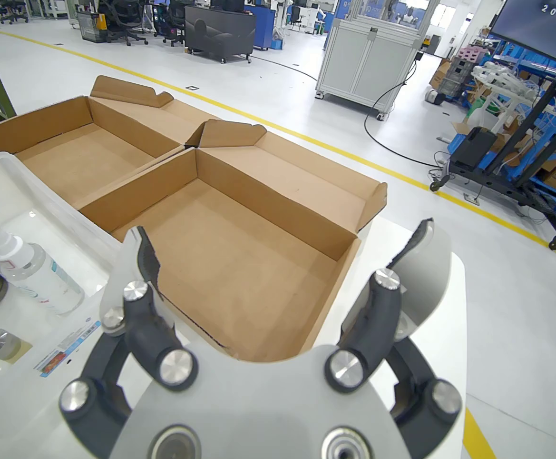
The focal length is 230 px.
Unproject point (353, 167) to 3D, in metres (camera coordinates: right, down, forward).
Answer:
(0.582, -0.484, 1.755)

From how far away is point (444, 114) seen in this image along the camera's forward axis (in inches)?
127.88

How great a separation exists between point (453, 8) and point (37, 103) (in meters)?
7.543

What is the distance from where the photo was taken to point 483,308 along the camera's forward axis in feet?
3.644

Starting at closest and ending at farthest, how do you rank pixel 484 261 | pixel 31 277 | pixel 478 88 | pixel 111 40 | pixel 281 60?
1. pixel 31 277
2. pixel 484 261
3. pixel 478 88
4. pixel 111 40
5. pixel 281 60

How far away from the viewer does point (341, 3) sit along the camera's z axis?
5.042 m

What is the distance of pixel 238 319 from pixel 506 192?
2.371 metres

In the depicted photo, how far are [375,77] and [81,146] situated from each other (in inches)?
109.54

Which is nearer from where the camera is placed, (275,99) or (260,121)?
(260,121)

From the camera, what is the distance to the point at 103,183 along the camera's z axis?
15.69 inches

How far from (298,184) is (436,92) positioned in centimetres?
438.9

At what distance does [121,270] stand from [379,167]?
6.639 feet

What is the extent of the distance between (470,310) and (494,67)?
2002 millimetres

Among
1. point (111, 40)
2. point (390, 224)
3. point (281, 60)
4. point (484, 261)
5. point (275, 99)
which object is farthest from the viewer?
point (281, 60)

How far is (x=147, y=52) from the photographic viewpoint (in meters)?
2.889

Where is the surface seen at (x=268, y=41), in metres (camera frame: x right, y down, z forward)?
(-0.195, -3.691, 4.062)

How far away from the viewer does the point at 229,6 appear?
2808mm

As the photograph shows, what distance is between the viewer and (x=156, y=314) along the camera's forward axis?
78 millimetres

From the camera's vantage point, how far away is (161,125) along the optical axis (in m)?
0.467

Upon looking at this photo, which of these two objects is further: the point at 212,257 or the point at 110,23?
the point at 110,23

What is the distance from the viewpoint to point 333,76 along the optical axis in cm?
256.4

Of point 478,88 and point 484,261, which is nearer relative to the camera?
point 484,261

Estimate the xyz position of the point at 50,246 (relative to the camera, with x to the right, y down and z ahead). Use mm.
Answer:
(-336, 27, 312)
